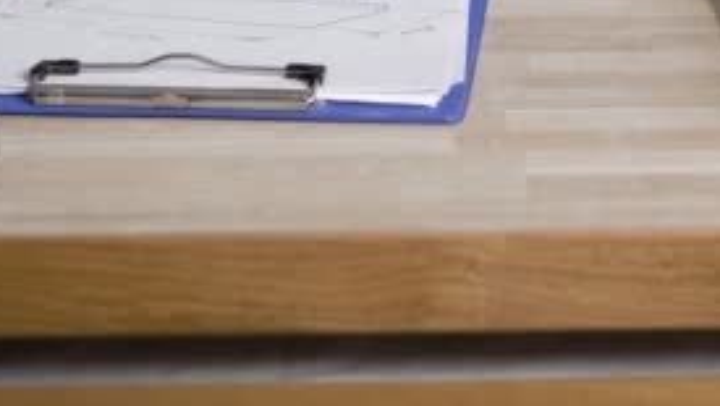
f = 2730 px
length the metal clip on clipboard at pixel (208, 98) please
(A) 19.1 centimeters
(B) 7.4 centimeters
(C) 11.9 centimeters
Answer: (C) 11.9 centimeters
